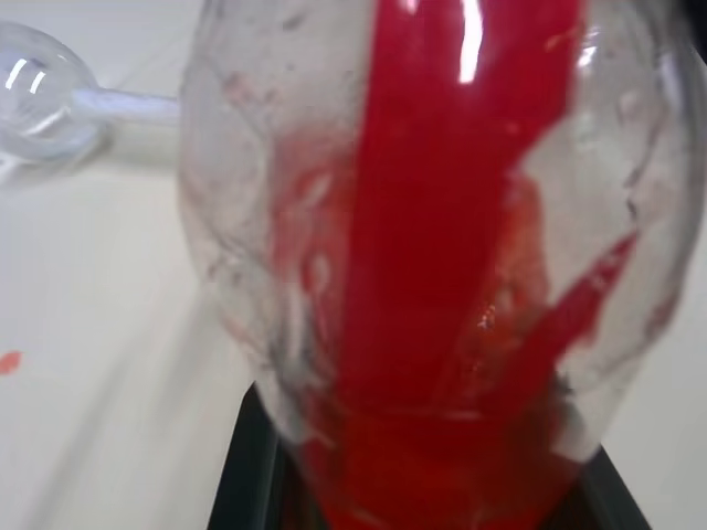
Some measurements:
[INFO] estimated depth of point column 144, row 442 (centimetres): 14.2
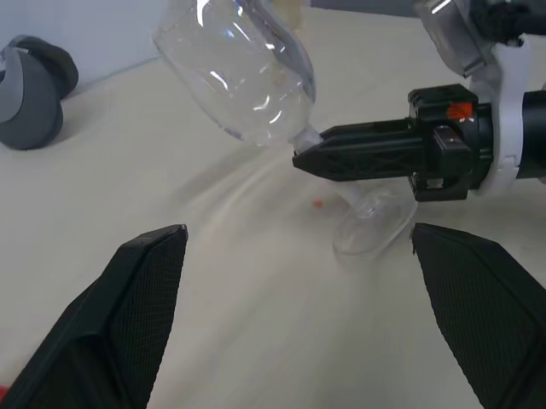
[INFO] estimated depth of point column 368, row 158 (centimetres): 19.0
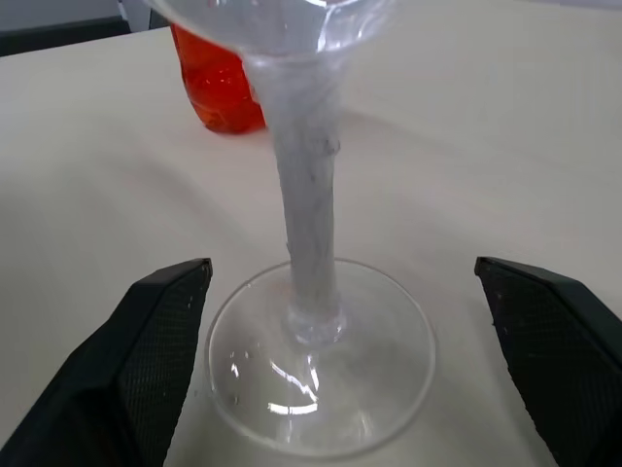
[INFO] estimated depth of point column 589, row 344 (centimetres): 6.2
